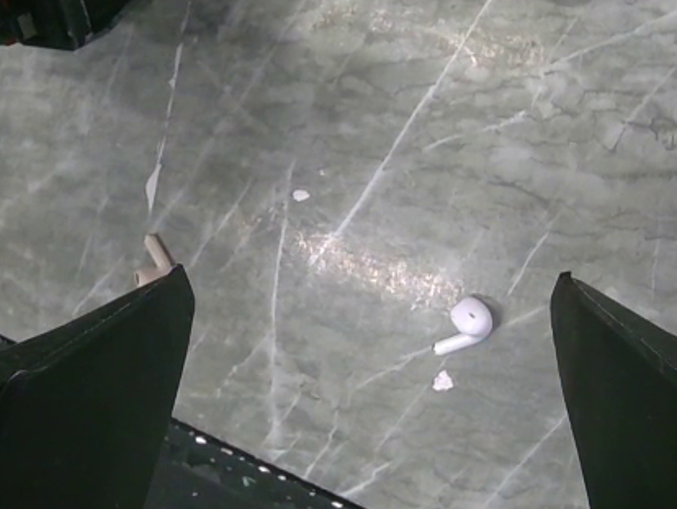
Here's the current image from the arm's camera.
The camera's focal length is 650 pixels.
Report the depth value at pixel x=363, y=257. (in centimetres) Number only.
29.3
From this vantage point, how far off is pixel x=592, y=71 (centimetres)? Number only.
24.1
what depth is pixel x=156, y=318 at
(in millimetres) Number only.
133
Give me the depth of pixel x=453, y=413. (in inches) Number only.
11.2
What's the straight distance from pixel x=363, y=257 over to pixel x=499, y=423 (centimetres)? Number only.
9.3
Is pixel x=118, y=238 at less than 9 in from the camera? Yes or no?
no
